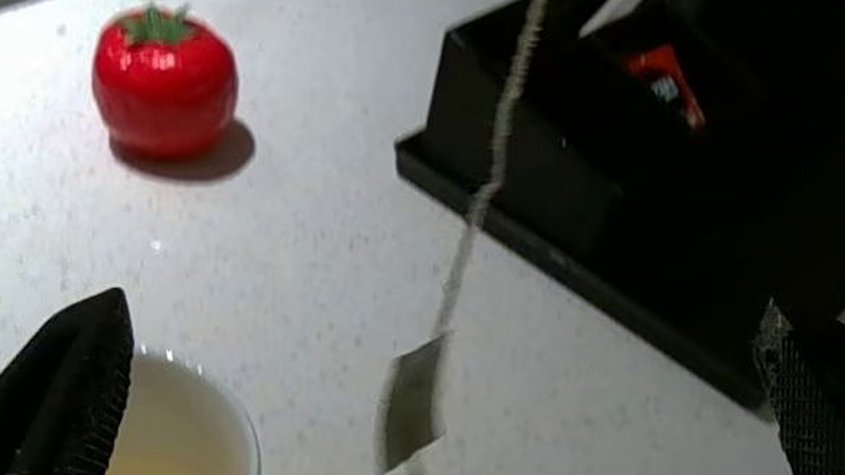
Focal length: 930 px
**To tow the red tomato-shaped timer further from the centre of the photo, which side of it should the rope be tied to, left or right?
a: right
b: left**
b

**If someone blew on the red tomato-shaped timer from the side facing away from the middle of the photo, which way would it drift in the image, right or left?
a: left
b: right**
b

